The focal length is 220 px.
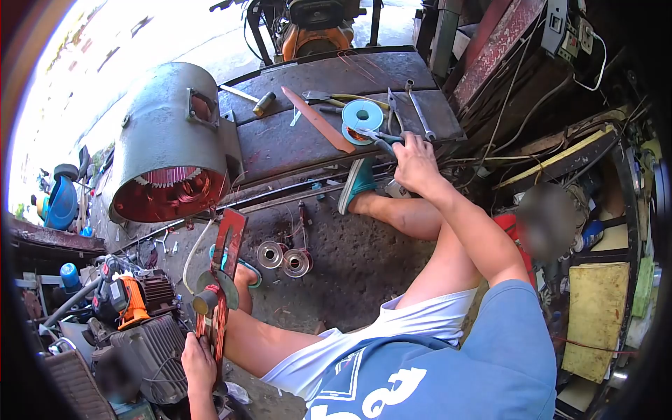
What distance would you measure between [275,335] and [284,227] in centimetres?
54.3

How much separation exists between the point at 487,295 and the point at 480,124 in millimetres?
623

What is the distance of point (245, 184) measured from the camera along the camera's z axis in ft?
1.82

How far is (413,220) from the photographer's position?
57.6 centimetres

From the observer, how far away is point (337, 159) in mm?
557

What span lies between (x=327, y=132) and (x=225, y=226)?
354 mm

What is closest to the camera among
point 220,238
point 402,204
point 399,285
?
point 220,238

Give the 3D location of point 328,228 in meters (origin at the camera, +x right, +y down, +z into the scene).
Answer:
(-0.049, 0.065, 0.894)

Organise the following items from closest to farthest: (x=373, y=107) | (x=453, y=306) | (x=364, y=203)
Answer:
(x=453, y=306)
(x=373, y=107)
(x=364, y=203)

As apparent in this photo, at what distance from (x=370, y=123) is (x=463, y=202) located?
281 millimetres

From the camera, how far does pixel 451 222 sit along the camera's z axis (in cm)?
36.2

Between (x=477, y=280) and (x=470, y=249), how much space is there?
154mm

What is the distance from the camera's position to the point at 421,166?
396 millimetres

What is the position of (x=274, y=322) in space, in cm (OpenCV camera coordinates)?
(-28.5, 47.5, 81.4)

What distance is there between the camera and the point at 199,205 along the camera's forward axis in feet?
1.60

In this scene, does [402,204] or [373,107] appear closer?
[373,107]

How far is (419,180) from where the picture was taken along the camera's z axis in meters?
0.40

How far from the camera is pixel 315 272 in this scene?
862 millimetres

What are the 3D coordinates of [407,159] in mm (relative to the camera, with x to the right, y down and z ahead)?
(135, -107, 407)

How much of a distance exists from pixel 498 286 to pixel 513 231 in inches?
19.67

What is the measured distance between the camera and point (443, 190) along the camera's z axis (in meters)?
0.37

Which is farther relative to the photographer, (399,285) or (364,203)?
(399,285)
